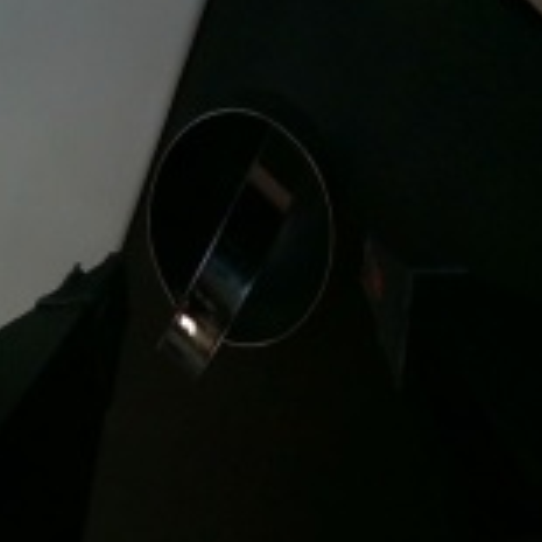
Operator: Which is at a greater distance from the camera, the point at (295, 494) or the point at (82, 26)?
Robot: It's the point at (295, 494).
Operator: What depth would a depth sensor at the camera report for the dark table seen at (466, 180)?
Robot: Around 8.4 inches.
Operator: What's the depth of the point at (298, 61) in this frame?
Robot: About 8.4 inches from the camera.
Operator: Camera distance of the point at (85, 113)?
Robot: Around 8.7 inches.
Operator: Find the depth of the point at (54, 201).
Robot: About 9.2 inches.
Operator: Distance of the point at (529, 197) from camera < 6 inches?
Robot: No.
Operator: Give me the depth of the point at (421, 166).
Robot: Close to 8.5 inches.
